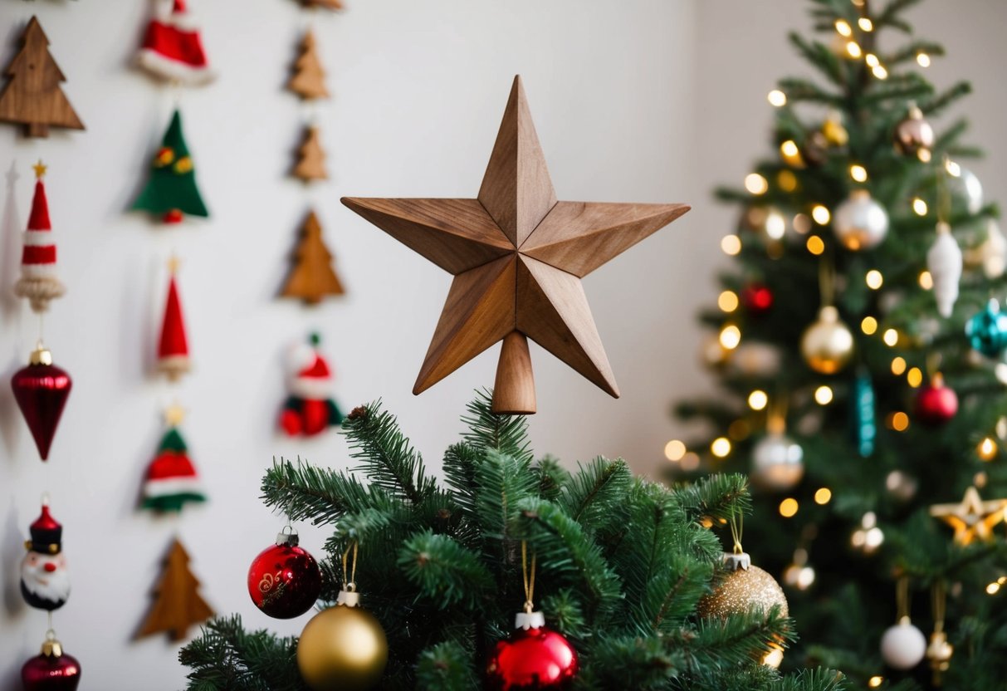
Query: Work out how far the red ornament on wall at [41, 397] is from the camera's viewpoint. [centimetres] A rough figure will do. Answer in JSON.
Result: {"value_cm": 118}
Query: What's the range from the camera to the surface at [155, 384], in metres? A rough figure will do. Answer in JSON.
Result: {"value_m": 1.31}
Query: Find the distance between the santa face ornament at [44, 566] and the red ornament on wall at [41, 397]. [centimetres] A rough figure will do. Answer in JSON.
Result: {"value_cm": 14}
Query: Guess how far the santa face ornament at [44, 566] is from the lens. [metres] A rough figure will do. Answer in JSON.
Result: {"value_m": 1.17}
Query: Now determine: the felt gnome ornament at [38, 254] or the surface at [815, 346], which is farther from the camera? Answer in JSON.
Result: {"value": "surface at [815, 346]"}
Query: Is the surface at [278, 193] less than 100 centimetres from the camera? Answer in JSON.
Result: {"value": false}
